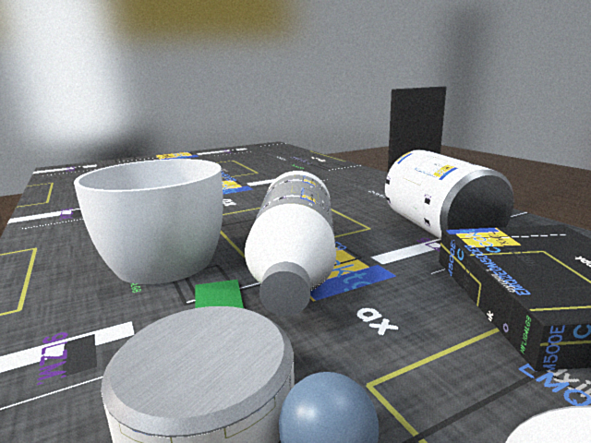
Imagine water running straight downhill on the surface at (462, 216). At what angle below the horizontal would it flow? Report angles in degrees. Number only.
90

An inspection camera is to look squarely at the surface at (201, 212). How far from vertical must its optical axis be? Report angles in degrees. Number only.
86

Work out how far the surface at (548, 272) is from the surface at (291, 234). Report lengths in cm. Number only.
17

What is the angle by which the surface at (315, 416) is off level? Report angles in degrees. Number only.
37

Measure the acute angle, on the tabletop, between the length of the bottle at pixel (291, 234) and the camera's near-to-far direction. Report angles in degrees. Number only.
3

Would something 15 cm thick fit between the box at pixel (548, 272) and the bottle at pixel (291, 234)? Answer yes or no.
no

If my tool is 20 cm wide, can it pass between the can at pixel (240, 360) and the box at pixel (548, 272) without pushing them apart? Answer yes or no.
no

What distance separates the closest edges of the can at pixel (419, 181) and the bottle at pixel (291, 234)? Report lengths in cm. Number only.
7

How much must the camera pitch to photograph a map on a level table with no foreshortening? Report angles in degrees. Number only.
70

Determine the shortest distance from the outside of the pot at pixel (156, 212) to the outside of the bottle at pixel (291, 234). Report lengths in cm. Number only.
3

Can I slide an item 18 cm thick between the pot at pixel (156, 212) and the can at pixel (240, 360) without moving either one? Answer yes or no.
no

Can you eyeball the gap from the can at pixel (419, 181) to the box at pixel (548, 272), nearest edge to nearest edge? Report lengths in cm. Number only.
1

